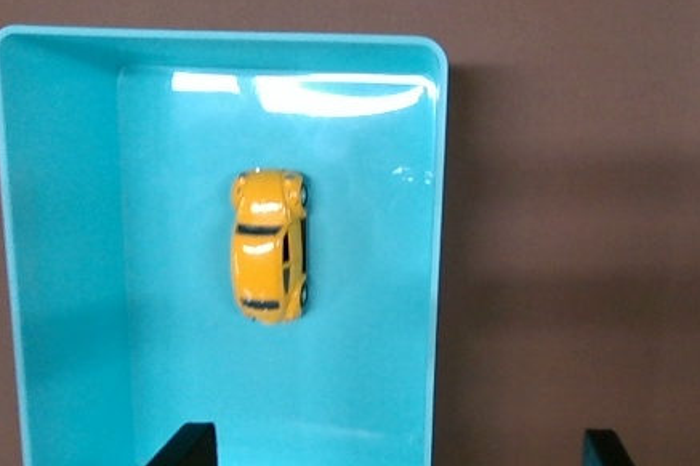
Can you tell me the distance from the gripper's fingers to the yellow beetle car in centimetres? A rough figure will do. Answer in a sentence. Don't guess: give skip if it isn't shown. Measured at the fingertips, my distance to the yellow beetle car is 26cm.
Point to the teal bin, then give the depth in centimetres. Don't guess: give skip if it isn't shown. column 372, row 319, 44cm
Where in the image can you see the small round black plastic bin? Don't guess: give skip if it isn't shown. skip
